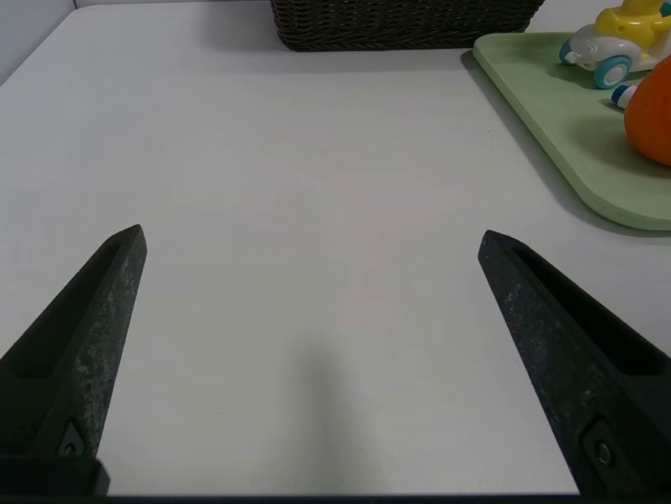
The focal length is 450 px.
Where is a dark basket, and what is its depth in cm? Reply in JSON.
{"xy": [321, 25], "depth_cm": 39.5}
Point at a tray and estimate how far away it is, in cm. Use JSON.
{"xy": [651, 197], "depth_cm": 26.0}
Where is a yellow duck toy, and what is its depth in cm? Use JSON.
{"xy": [632, 22], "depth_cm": 33.7}
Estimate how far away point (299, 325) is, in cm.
20.8
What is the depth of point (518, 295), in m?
0.104
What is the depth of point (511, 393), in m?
0.181
